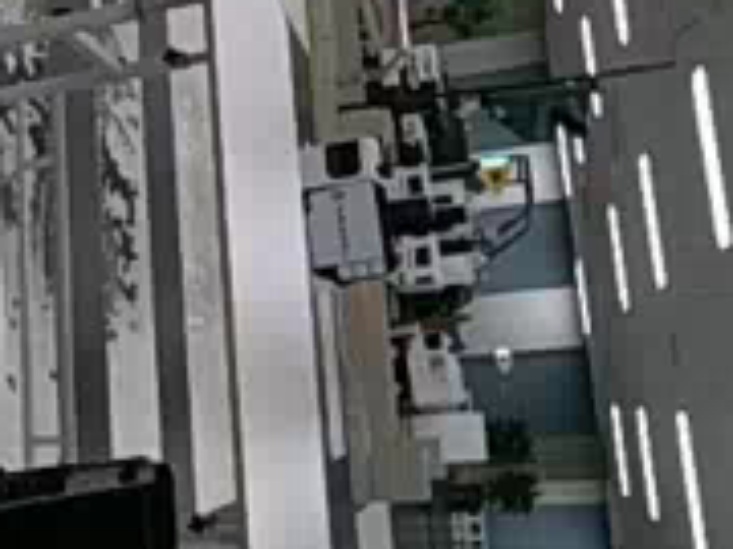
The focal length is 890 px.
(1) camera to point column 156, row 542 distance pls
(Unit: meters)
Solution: 0.537
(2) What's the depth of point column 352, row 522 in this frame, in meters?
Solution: 6.305
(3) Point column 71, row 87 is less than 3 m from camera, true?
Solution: Yep
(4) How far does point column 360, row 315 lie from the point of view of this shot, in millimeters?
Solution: 7160
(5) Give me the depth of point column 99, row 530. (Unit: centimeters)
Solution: 53.9
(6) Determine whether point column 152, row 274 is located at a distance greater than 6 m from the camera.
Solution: Nope
